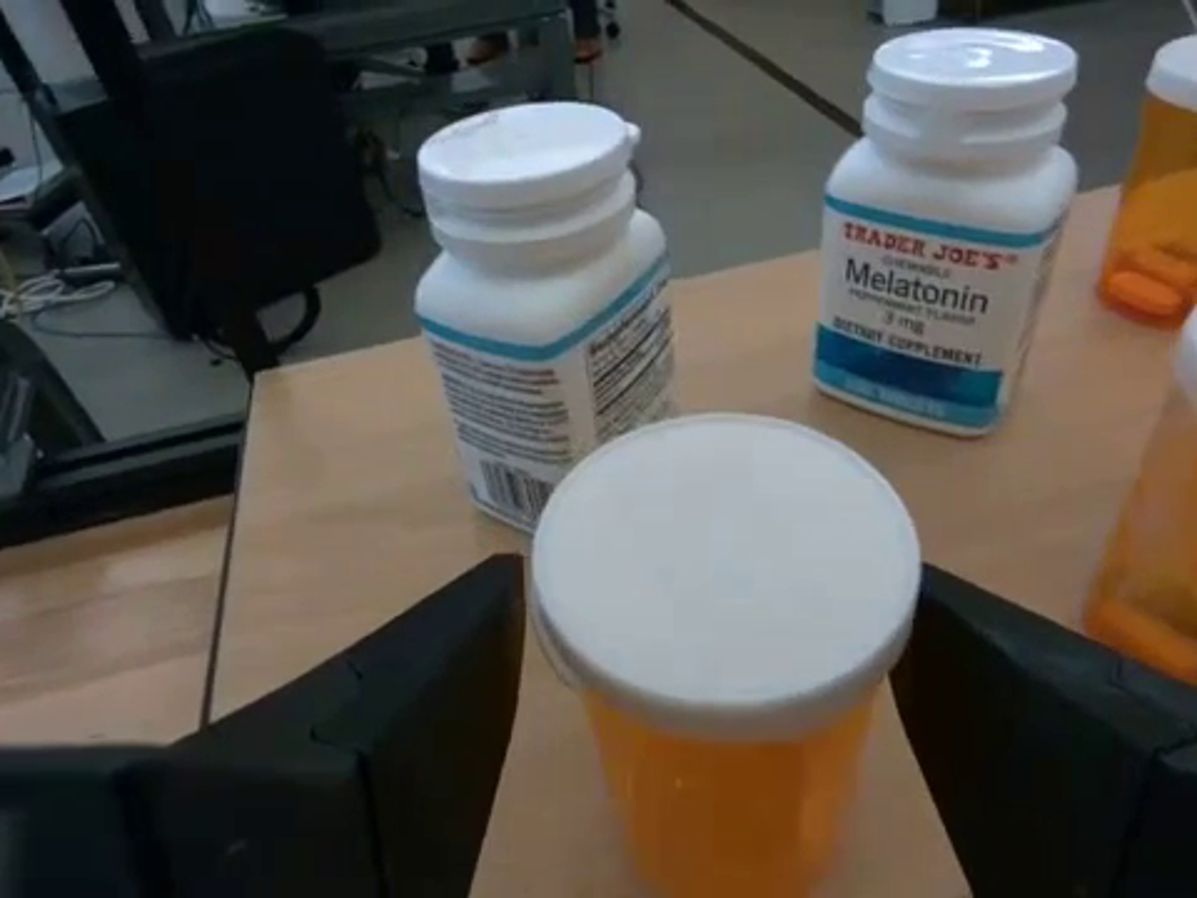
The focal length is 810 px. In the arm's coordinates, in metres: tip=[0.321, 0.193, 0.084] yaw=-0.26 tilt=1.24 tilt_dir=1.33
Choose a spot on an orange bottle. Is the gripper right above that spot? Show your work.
Orange bottle: at (721, 674)
Where the gripper would land: (713, 597)
Error right in the picture ≈ 0.000 m
Error up in the picture ≈ -0.023 m
Picture right, in the arm's axes = (cos(yaw), sin(yaw)) = (cos(-0.26), sin(-0.26)) = (0.966, -0.257)
Picture up, in the arm's axes = (-sin(yaw), cos(yaw)) = (0.257, 0.966)
Move = error right × picture right + error up × picture up = 0.000 × (0.966, -0.257) + (-0.023) × (0.257, 0.966) = (-0.006, -0.022) m
Target = tip + move = (0.321, 0.193) + (-0.006, -0.022) = (0.315, 0.171) m
Distance to move = √((-0.006)² + (-0.022)²) = 0.023 m
Lined up (within 0.02 m)? 0.023 ≥ 0.02, so no
